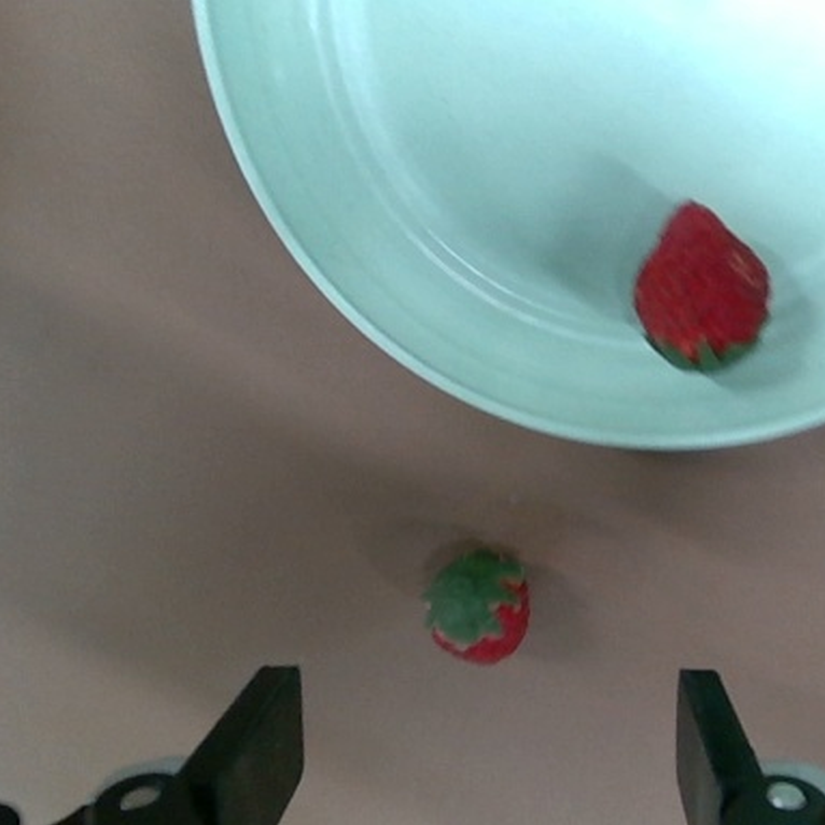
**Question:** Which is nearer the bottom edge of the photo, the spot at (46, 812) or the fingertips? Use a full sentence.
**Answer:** The spot at (46, 812) is nearer the bottom of the photo than the fingertips.

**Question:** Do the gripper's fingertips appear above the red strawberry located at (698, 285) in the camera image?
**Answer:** No.

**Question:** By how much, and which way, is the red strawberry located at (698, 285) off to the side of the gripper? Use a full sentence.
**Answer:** Lining my fingers up with the red strawberry located at (698, 285) takes a sideways move of 4.5 centimeters right.

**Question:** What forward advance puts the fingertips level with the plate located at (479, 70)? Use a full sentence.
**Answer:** For the fingertips to be even with the plate located at (479, 70), the arm must advance 4.2 centimeters.

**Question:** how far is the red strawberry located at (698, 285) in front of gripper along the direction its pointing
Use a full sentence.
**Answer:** Looking down the gripper's axis, the fingertips are behind the red strawberry located at (698, 285) by 2.6 centimeters.

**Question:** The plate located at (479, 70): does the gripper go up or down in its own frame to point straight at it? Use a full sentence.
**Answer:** To aim directly at the plate located at (479, 70), the end effector must shift, in its own frame, up.

